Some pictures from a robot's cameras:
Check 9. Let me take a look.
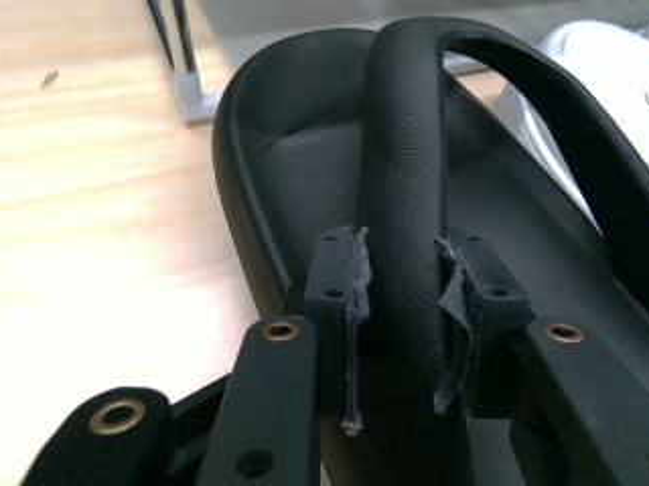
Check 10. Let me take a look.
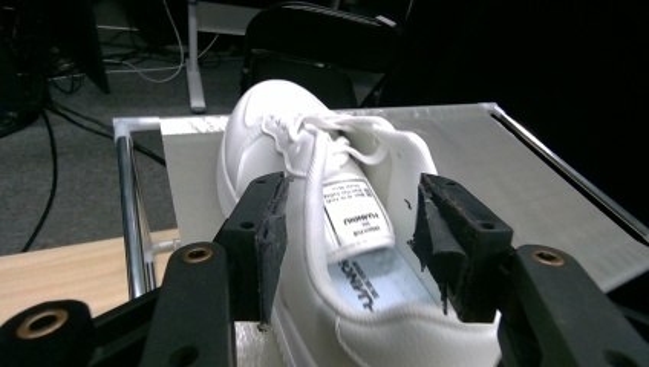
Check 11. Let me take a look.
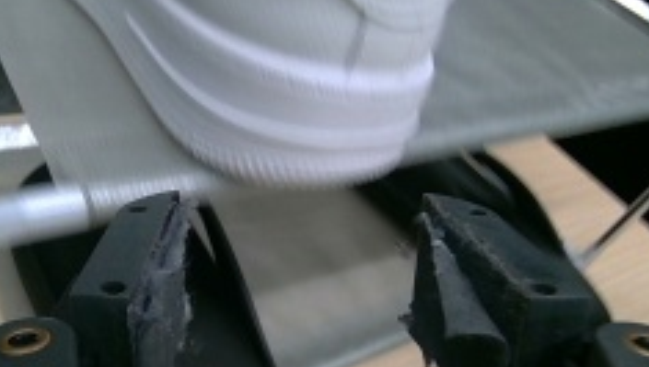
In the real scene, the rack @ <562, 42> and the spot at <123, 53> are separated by twenty-eight centimetres, point to point.
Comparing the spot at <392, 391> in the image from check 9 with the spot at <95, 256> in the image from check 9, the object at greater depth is the spot at <95, 256> in the image from check 9.
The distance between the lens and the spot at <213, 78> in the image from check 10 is one hundred eighty-four centimetres.
